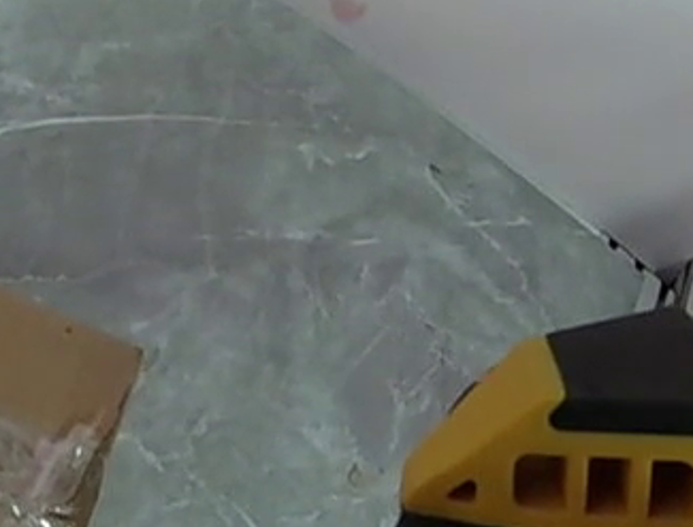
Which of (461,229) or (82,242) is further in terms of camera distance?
(461,229)

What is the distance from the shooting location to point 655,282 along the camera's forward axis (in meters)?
0.71

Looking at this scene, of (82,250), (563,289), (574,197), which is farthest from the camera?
(574,197)

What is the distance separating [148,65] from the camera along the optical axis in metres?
0.59

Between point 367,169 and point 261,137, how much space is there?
7.9cm

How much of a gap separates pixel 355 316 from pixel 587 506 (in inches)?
16.28

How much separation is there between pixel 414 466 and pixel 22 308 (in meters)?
0.17

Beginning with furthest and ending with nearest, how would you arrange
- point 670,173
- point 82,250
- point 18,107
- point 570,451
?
point 670,173 > point 18,107 > point 82,250 > point 570,451

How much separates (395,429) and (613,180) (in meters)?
0.34

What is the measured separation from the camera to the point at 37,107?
540mm

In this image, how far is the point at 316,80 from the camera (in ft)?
2.15

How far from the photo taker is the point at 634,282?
2.260 ft

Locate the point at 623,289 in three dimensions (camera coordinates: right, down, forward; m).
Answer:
(0.216, 0.017, 0.680)

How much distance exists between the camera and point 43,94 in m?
0.55

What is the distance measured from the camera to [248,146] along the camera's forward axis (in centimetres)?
59.3

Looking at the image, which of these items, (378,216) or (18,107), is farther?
(378,216)

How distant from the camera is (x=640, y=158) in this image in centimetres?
71.7

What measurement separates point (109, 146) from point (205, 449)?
0.669ft

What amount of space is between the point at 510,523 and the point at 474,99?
63.6cm

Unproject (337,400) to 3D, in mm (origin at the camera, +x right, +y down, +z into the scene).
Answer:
(-5, 79, 518)

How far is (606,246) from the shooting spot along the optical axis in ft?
2.28

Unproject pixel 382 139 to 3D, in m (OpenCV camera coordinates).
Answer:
(0.026, -0.090, 0.649)
